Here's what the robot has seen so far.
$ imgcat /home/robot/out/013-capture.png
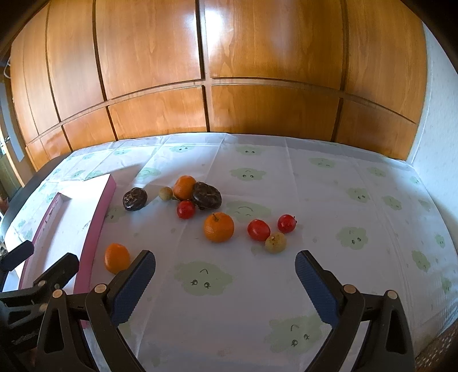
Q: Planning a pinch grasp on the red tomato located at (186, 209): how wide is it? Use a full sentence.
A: The width across the red tomato located at (186, 209) works out to 2.9 cm.
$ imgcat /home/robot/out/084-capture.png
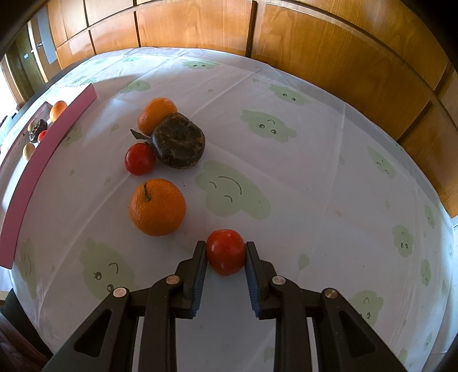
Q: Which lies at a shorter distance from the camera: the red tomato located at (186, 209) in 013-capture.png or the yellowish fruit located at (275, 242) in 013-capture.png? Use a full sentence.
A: Between the red tomato located at (186, 209) in 013-capture.png and the yellowish fruit located at (275, 242) in 013-capture.png, the one closer to the camera is the yellowish fruit.
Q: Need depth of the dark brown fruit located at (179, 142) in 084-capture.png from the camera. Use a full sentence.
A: The dark brown fruit located at (179, 142) in 084-capture.png sits 12.9 cm from the camera.
